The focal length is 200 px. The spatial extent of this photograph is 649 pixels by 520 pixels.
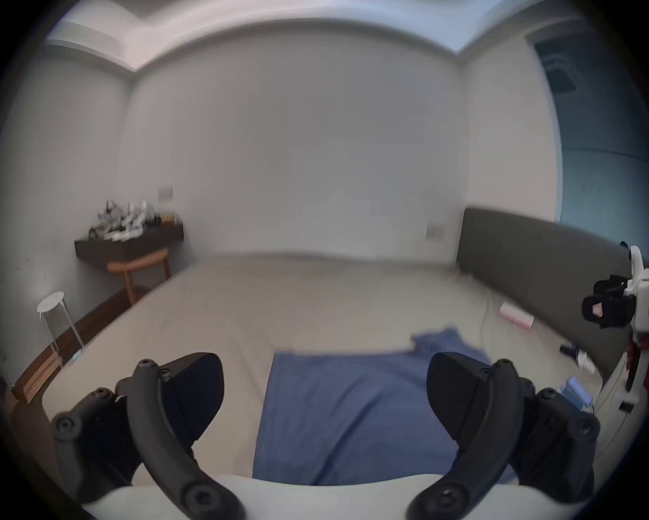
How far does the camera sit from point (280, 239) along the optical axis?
1369 mm

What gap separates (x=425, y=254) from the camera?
1.44 metres

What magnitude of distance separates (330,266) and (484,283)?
3.602ft

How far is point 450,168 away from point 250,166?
1.50 meters

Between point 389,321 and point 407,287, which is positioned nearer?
point 389,321

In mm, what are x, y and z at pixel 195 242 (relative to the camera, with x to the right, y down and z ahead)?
(-1026, -138, 1348)

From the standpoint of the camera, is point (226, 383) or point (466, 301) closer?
point (226, 383)

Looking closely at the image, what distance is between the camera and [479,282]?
1115 mm

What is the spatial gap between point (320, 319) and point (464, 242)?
1.32m

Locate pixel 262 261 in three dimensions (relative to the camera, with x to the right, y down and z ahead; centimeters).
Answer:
(-41.7, 0.8, 129.3)

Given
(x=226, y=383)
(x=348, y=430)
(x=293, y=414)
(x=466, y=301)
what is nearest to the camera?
(x=348, y=430)

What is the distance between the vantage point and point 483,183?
3.616 ft

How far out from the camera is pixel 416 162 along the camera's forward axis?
1.23 meters

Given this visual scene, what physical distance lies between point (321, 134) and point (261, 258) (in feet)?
3.15

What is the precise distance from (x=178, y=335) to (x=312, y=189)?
113.3 centimetres

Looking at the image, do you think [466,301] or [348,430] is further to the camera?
[466,301]

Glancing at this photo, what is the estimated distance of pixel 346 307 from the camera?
82.0cm

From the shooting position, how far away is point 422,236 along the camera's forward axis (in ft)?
4.57

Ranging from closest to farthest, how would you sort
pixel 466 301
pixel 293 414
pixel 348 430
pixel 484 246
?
pixel 348 430, pixel 293 414, pixel 466 301, pixel 484 246

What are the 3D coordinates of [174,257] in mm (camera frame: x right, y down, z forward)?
(-1283, -27, 1372)

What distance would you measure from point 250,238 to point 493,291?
1731 mm

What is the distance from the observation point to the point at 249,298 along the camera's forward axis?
819mm

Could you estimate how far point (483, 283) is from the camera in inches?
42.46
